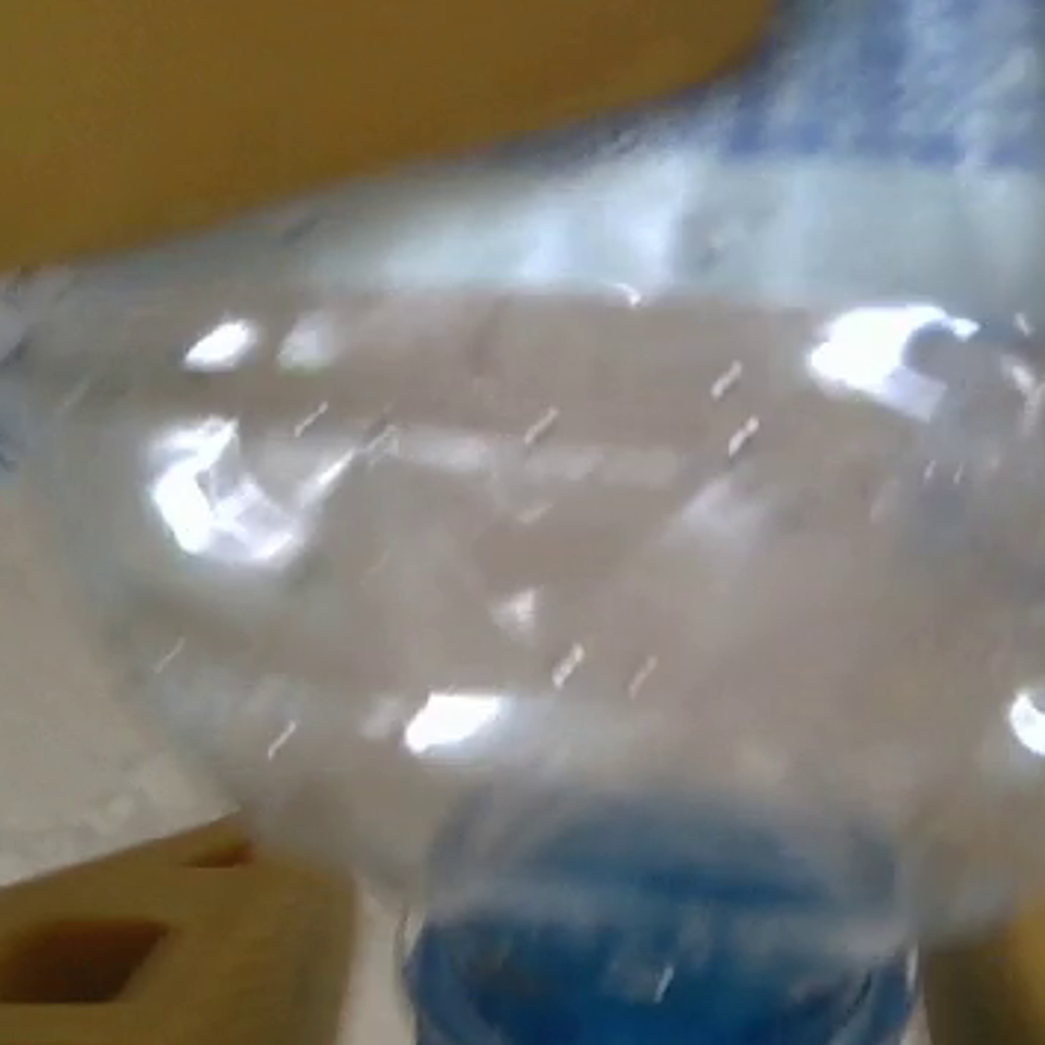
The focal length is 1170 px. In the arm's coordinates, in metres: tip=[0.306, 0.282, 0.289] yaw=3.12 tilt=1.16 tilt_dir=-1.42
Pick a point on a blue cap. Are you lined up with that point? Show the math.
Blue cap: pixel (659, 1028)
Spot straight below the gripper: below the image
Offset right in the image ≈ 0.018 m
Offset up in the image ≈ -0.022 m (measured in the arm's xy plane; from this camera angle, the point appears above the landing spot)
Image right, in the arm's axes = (cos(yaw), sin(yaw)) = (cos(3.12), sin(3.12)) = (-1.000, 0.022)
Image up, in the arm's axes = (-sin(yaw), cos(yaw)) = (-0.022, -1.000)
Move = offset right · image right + offset up · image up = 0.018 · (-1.000, 0.022) + (-0.022) · (-0.022, -1.000) = (-0.018, 0.022) m
Goal = tip + move = (0.306, 0.282) + (-0.018, 0.022) = (0.288, 0.304) m
Length of the move = √((-0.018)² + 0.022²) = 0.028 m
Lined up (within 0.02 m)? 0.028 ≥ 0.02, so no
